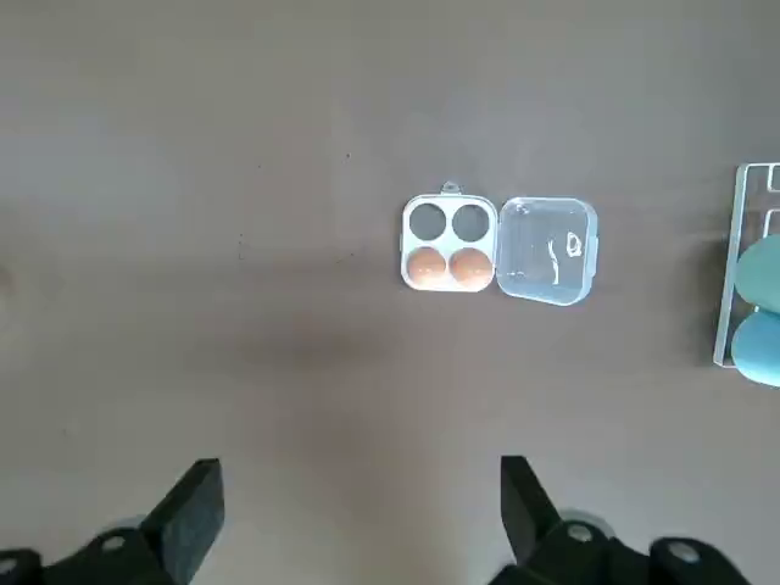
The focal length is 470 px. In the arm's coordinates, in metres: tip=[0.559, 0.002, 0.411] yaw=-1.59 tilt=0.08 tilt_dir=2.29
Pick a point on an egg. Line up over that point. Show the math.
Egg: at (469, 265)
Spot straight below the gripper: (405, 285)
Gap right in the picture ≈ 0.070 m
Gap up in the picture ≈ 0.024 m
Picture right, in the arm's axes = (cos(yaw), sin(yaw)) = (cos(-1.59), sin(-1.59)) = (-0.019, -1.000)
Picture up, in the arm's axes = (-sin(yaw), cos(yaw)) = (1.000, -0.019)
Move = gap right × picture right + gap up × picture up = 0.070 × (-0.019, -1.000) + 0.024 × (1.000, -0.019) = (0.023, -0.070) m
New position = tip + move = (0.559, 0.002) + (0.023, -0.070) = (0.582, -0.068) m
Length of the move = √(0.023² + (-0.070)²) = 0.074 m
Lined up already (within 0.02 m)? 0.074 ≥ 0.02, so no
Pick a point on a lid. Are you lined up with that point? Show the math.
Lid: at (549, 234)
Spot straight below the gripper: (405, 285)
Gap right in the picture ≈ 0.152 m
Gap up in the picture ≈ 0.057 m
Picture right, in the arm's axes = (cos(yaw), sin(yaw)) = (cos(-1.59), sin(-1.59)) = (-0.019, -1.000)
Picture up, in the arm's axes = (-sin(yaw), cos(yaw)) = (1.000, -0.019)
Move = gap right × picture right + gap up × picture up = 0.152 × (-0.019, -1.000) + 0.057 × (1.000, -0.019) = (0.054, -0.153) m
New position = tip + move = (0.559, 0.002) + (0.054, -0.153) = (0.613, -0.151) m
Length of the move = √(0.054² + (-0.153)²) = 0.162 m
Lined up (within 0.02 m)? 0.162 ≥ 0.02, so no
